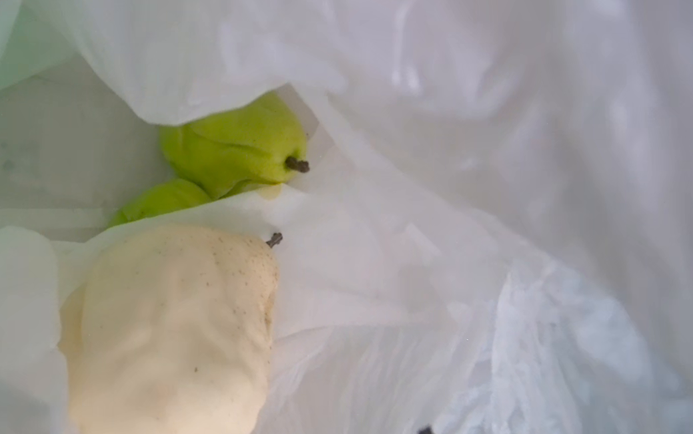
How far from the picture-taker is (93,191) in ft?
0.72

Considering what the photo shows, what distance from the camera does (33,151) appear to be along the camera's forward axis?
0.663 feet

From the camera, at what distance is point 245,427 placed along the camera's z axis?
0.511 feet

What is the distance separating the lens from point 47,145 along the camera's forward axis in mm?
206

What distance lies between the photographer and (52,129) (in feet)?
0.68

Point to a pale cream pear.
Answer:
(177, 357)

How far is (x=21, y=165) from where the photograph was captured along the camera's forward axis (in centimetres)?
20.0
